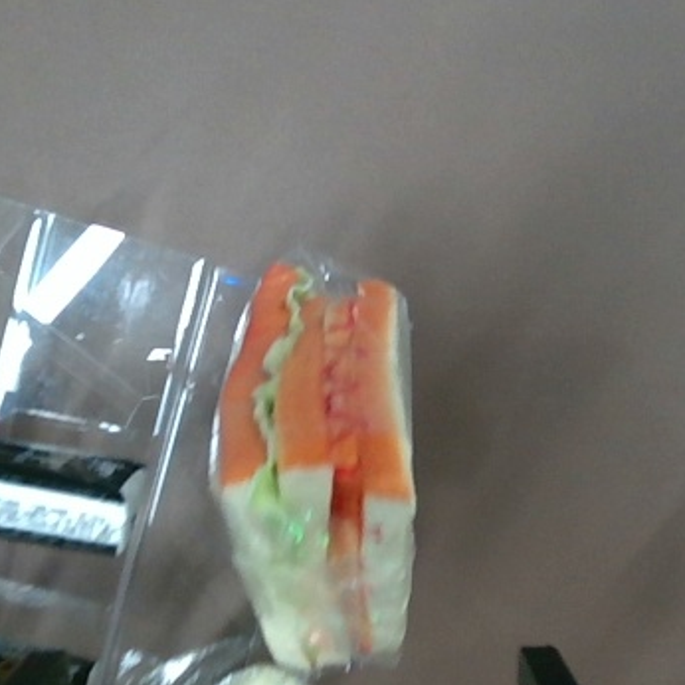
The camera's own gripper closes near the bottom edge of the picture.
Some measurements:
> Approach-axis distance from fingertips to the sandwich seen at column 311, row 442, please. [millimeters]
35
